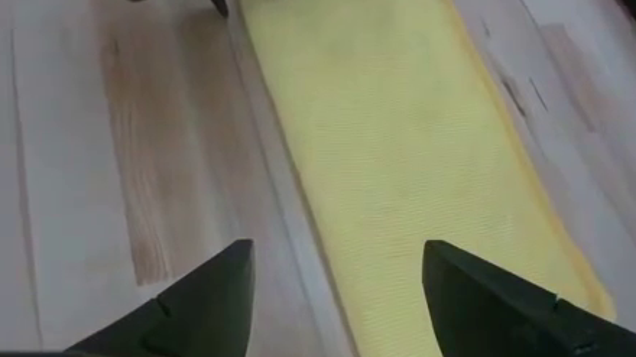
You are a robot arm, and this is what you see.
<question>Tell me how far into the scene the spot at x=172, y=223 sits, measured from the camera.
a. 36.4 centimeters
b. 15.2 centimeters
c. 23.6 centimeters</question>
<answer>c</answer>
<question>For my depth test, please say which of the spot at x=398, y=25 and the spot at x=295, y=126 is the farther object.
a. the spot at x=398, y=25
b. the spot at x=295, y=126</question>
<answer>a</answer>
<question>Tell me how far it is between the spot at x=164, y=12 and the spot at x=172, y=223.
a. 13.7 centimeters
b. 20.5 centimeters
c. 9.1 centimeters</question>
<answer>a</answer>
